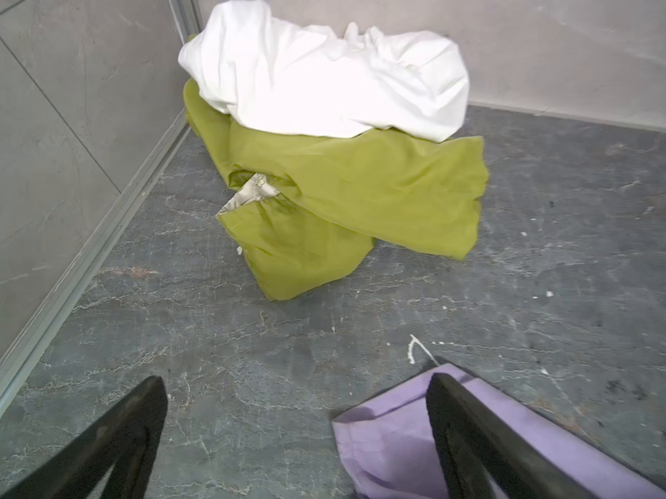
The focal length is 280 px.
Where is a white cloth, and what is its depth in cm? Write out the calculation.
Location: (296, 80)
Edges: (181, 50), (466, 103)
Size in pixels = √((466 - 181)² + (103 - 50)²) = 290 px
True size ≈ 33.9 cm
Depth = focal length × true size / size in pixels = 280 × 33.9 / 290 = 32.7 cm
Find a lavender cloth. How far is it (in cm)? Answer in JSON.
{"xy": [385, 437], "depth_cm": 22.9}
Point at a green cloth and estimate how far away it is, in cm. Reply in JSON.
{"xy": [390, 186], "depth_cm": 28.9}
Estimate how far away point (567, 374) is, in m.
0.253
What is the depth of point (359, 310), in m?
0.286
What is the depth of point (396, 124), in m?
0.301
